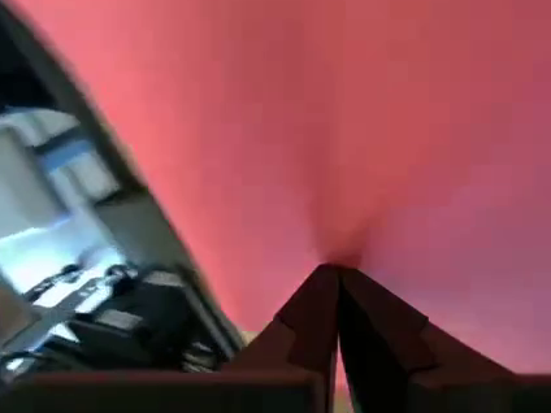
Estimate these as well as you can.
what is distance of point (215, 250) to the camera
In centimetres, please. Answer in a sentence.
Point (215, 250) lies at roughly 13.0 centimetres from the camera.

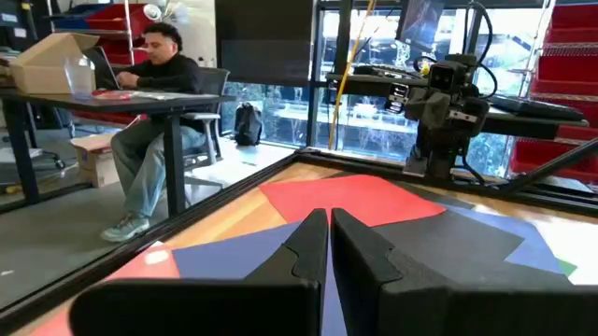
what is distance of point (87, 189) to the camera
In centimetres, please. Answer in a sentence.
Point (87, 189) lies at roughly 237.9 centimetres from the camera.

